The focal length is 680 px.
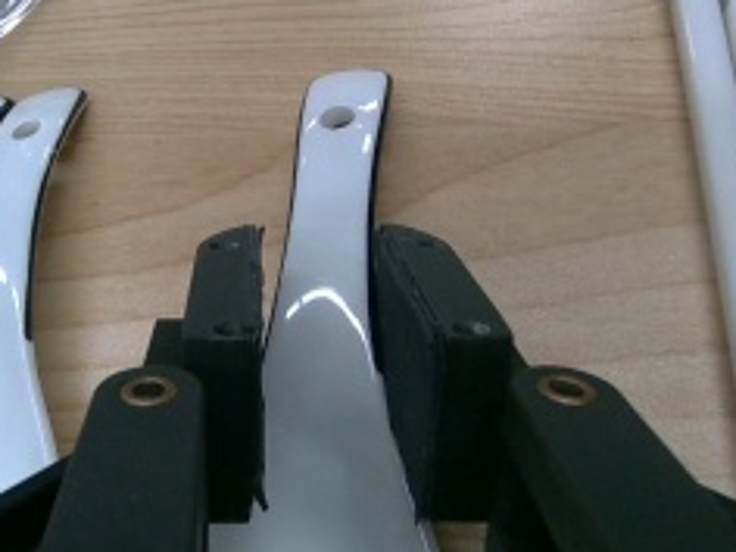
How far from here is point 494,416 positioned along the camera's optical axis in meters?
0.073

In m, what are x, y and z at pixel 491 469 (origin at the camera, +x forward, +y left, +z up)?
(0.075, -0.013, -0.020)

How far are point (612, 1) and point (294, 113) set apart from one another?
6.9 cm

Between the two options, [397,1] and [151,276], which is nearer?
[151,276]

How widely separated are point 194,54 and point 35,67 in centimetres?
4.3

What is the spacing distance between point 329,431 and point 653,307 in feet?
0.194

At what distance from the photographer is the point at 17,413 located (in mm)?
102

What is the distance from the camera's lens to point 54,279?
127 mm

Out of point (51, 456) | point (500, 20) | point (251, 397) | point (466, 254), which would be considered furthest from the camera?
point (500, 20)

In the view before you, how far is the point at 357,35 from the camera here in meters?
0.150

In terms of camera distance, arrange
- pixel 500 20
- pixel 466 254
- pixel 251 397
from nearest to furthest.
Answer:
pixel 251 397 < pixel 466 254 < pixel 500 20

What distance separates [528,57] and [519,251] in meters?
0.045

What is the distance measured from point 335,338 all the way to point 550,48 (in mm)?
86

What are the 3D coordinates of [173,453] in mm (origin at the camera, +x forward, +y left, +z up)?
(59, 17, -16)

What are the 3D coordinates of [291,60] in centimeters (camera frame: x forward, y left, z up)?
(14.8, 1.7, 4.8)

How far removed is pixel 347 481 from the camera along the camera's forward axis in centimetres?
8.1

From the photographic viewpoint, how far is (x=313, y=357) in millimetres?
88

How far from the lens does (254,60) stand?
150 mm

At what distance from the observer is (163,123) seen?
0.143 m

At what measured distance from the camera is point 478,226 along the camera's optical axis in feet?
0.406

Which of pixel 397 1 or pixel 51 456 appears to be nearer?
pixel 51 456

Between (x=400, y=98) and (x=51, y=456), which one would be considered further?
(x=400, y=98)
